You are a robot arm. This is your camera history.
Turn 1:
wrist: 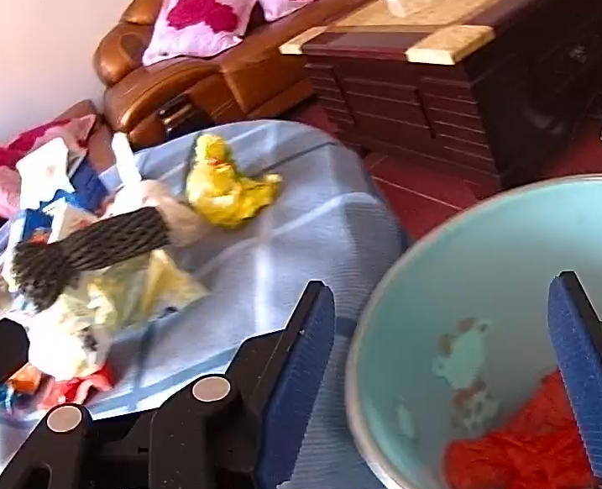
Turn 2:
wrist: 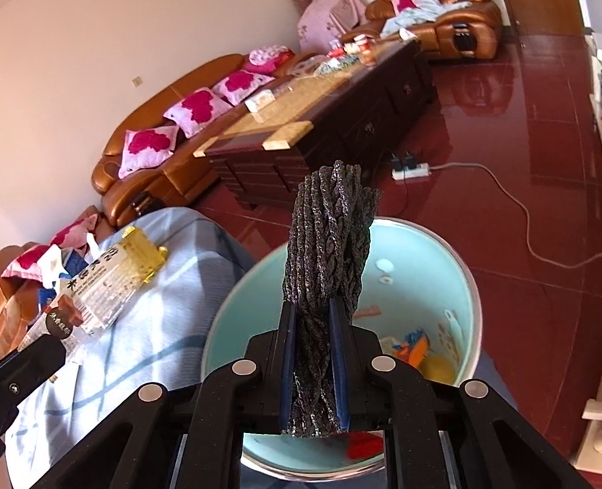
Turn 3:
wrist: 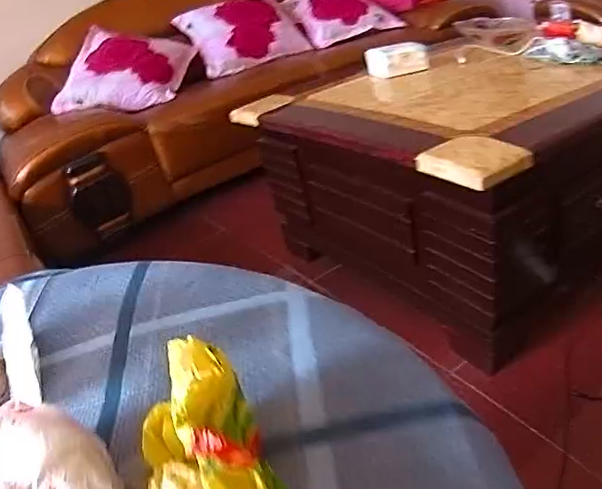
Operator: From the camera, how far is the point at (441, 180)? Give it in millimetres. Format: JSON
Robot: {"value_mm": 918}
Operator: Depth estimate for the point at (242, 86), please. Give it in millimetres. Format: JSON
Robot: {"value_mm": 1947}
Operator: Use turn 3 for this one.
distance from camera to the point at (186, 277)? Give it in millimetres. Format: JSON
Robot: {"value_mm": 343}
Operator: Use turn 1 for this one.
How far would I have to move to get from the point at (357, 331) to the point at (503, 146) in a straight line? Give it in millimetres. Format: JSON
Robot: {"value_mm": 987}
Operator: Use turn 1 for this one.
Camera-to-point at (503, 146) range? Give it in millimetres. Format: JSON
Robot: {"value_mm": 1121}
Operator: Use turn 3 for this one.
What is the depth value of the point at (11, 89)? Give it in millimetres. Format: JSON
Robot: {"value_mm": 2086}
